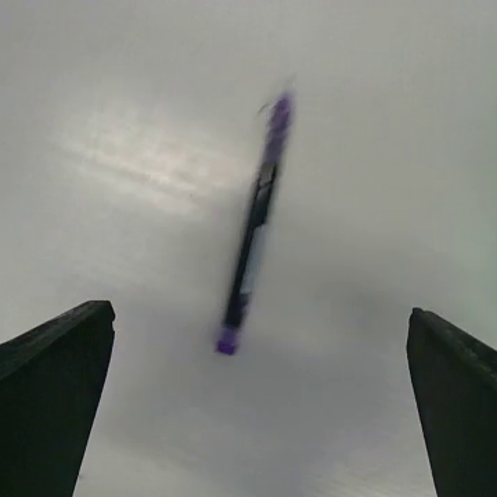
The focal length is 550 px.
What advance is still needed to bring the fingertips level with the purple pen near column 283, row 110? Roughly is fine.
About 5 inches along the axis.
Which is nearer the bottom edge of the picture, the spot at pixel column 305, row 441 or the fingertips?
The spot at pixel column 305, row 441 is nearer the bottom of the picture than the fingertips.
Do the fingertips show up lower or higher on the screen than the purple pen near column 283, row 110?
The fingertips are lower in the picture.
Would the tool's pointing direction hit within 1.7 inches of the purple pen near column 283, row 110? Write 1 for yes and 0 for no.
1
